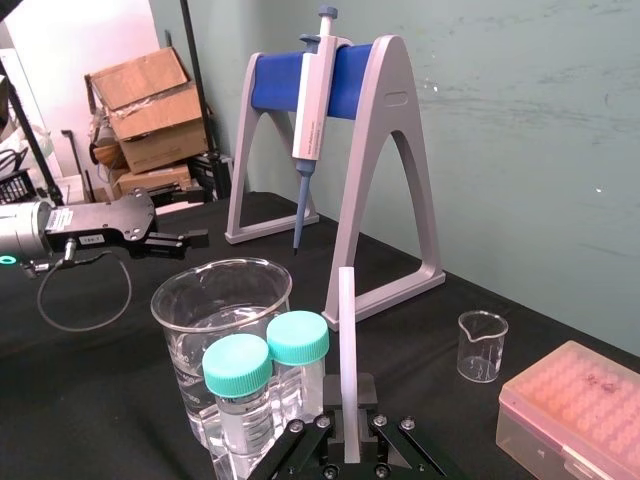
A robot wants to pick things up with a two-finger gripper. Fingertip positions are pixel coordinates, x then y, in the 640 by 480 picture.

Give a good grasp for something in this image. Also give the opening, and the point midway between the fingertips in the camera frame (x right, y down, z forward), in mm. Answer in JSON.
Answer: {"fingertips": [[443, 344], [517, 359]], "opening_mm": 60, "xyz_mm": [132, 89, 333]}

